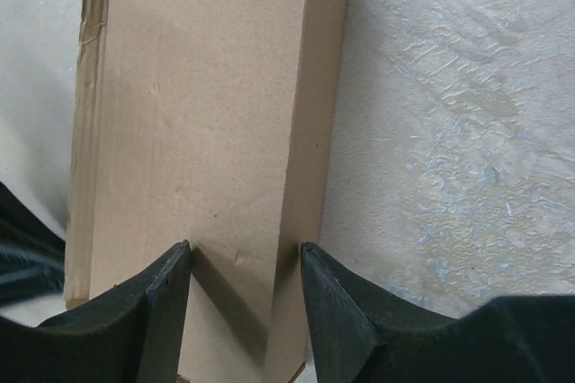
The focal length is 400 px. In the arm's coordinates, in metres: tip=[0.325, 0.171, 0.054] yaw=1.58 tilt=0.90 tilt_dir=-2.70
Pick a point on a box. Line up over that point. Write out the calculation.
Box: at (203, 124)
Where the gripper would land: (246, 240)
Offset right in the image ≈ -0.014 m
Offset up in the image ≈ 0.043 m
Image right, in the arm's axes = (cos(yaw), sin(yaw)) = (cos(1.58), sin(1.58)) = (-0.009, 1.000)
Image up, in the arm's axes = (-sin(yaw), cos(yaw)) = (-1.000, -0.009)
Move = offset right * image right + offset up * image up = -0.014 * (-0.009, 1.000) + 0.043 * (-1.000, -0.009) = (-0.043, -0.014) m
Goal = tip + move = (0.325, 0.171) + (-0.043, -0.014) = (0.282, 0.157) m
Distance to move = sqrt((-0.043)^2 + (-0.014)^2) = 0.045 m
Already lined up (within 0.02 m)? 0.045 >= 0.02, so no
